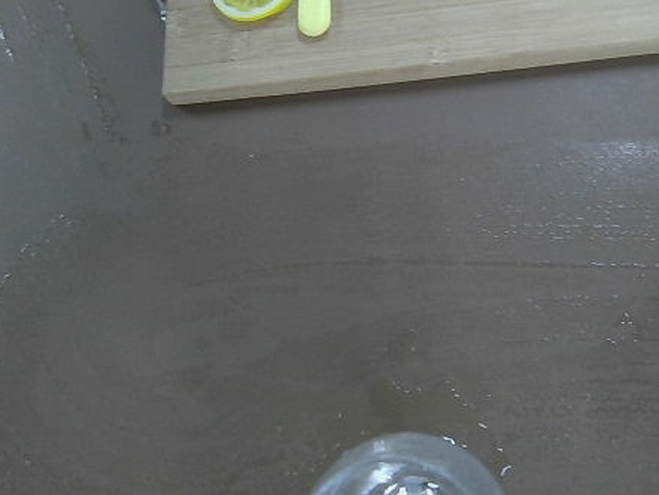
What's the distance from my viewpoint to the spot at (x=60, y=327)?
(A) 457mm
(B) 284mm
A
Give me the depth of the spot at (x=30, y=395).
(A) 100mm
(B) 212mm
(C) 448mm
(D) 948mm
C
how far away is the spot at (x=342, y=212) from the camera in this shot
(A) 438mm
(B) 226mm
A
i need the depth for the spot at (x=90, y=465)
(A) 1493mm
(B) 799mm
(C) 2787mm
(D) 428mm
D
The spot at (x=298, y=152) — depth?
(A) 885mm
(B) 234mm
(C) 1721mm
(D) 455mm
D
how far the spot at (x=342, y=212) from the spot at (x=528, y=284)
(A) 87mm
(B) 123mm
B
